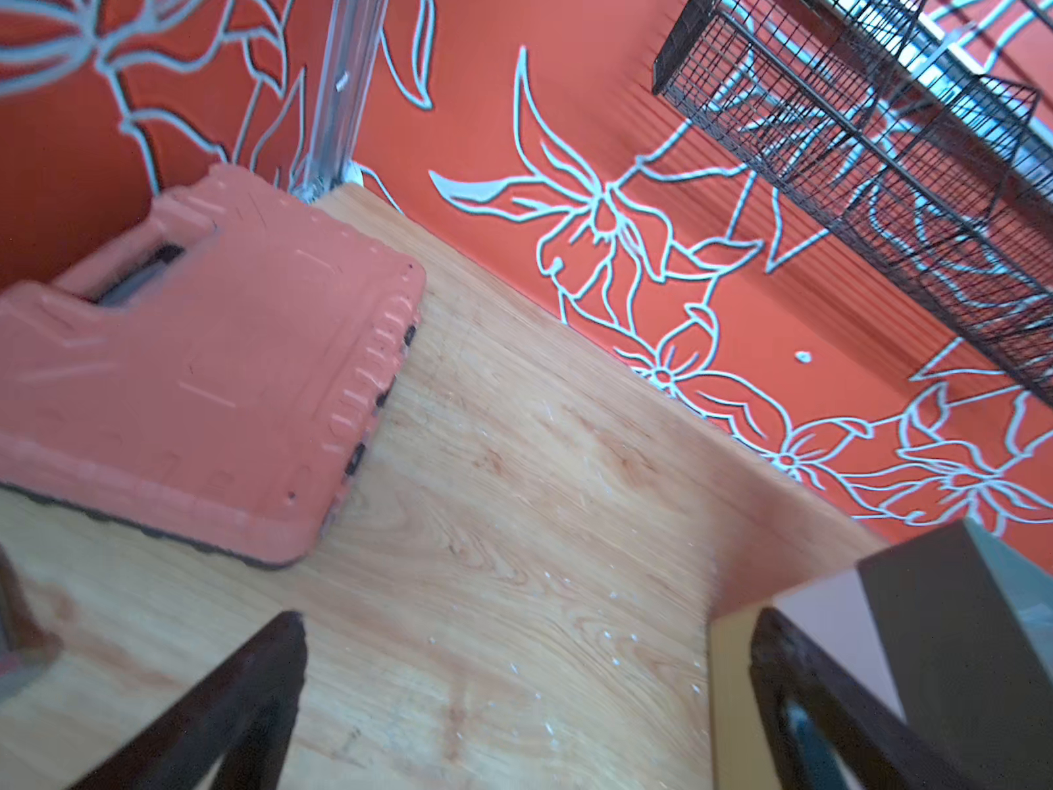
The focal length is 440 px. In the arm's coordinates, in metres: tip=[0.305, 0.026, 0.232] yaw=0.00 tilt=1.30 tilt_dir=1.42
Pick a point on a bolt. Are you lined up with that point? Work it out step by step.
Bolt: at (13, 648)
Going straight down, the gripper lands at: (328, 768)
Gap right in the image ≈ -0.147 m
Gap up in the image ≈ 0.031 m
Image right, in the arm's axes = (cos(yaw), sin(yaw)) = (cos(0.00), sin(0.00)) = (1.000, 0.000)
Image up, in the arm's axes = (-sin(yaw), cos(yaw)) = (0.000, 1.000)
Move = gap right · image right + gap up · image up = -0.147 · (1.000, 0.000) + 0.031 · (0.000, 1.000) = (-0.147, 0.031) m
Target = tip + move = (0.305, 0.026) + (-0.147, 0.031) = (0.158, 0.057) m
Length of the move = √((-0.147)² + 0.031²) = 0.150 m
Lined up (within 0.02 m)? 0.150 ≥ 0.02, so no
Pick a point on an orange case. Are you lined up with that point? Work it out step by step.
Orange case: at (184, 413)
Going straight down, the gripper lands at: (328, 768)
Gap right in the image ≈ -0.127 m
Gap up in the image ≈ 0.130 m
Image right, in the arm's axes = (cos(yaw), sin(yaw)) = (cos(0.00), sin(0.00)) = (1.000, 0.000)
Image up, in the arm's axes = (-sin(yaw), cos(yaw)) = (0.000, 1.000)
Move = gap right · image right + gap up · image up = -0.127 · (1.000, 0.000) + 0.130 · (0.000, 1.000) = (-0.127, 0.130) m
Target = tip + move = (0.305, 0.026) + (-0.127, 0.130) = (0.178, 0.156) m
Length of the move = √((-0.127)² + 0.130²) = 0.182 m
Lined up (within 0.02 m)? 0.182 ≥ 0.02, so no
